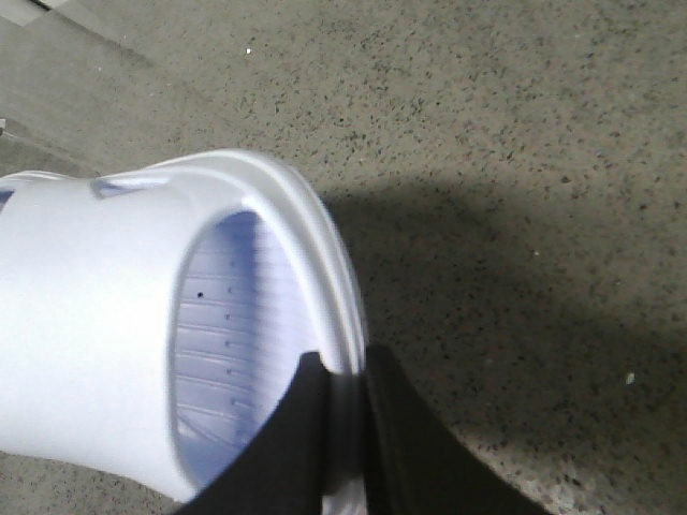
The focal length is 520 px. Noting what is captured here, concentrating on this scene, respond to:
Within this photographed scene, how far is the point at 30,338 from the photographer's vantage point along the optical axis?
130 millimetres

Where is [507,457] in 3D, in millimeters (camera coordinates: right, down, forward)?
(59, 78, 196)

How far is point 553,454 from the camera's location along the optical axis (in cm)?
18.7

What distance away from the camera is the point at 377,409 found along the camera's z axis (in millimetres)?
87

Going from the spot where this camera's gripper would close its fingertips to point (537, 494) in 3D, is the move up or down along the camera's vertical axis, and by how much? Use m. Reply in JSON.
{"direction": "down", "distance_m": 0.055}

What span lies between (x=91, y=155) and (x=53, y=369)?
0.461 meters

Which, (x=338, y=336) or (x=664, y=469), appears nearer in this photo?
(x=338, y=336)

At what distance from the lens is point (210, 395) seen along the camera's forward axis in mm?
155

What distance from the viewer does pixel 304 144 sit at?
0.326 meters

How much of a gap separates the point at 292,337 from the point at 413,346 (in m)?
0.104

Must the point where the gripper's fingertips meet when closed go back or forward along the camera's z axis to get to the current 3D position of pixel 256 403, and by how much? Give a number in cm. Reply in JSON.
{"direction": "forward", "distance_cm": 3.3}

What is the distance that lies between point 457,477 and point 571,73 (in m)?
0.207

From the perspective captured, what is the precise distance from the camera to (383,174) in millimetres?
277

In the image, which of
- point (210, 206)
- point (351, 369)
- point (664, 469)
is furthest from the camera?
point (664, 469)

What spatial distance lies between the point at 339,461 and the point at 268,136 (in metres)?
0.294

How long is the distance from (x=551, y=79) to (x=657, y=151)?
5.8 centimetres

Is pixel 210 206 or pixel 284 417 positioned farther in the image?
pixel 210 206

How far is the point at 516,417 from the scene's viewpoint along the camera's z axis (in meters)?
0.198

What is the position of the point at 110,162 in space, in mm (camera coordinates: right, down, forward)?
(-224, -79, 499)

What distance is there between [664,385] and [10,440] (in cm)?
19.5

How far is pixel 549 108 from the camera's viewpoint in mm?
228

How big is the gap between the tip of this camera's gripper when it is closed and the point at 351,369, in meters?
0.017

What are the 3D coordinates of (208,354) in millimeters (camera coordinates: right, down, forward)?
(-41, 32, 157)

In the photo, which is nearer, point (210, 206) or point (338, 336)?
point (338, 336)

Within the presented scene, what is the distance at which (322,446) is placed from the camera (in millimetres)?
77

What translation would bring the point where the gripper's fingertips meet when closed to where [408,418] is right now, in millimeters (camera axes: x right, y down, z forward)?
(9, -4, -34)

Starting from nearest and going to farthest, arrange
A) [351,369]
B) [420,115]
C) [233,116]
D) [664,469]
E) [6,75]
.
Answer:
1. [351,369]
2. [664,469]
3. [420,115]
4. [233,116]
5. [6,75]
